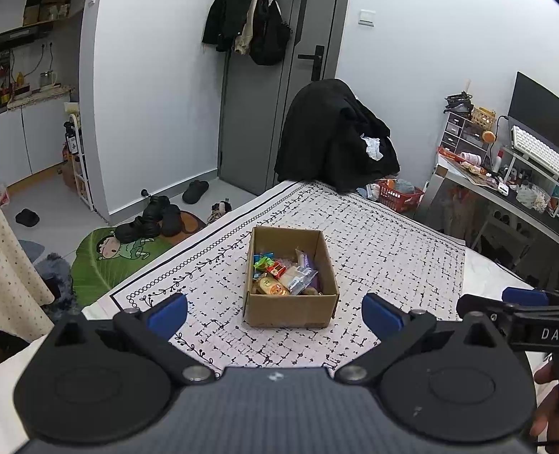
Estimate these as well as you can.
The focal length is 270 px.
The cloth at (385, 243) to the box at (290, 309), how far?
Approx. 42.5cm

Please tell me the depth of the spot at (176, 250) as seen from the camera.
Approx. 61.6cm

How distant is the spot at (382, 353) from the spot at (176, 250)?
Approx. 61.7cm

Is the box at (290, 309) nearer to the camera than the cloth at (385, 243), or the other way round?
The box

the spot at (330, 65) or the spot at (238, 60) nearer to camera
The spot at (330, 65)

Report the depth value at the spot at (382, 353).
Approx. 6.8cm

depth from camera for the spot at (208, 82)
Approx. 152.1cm

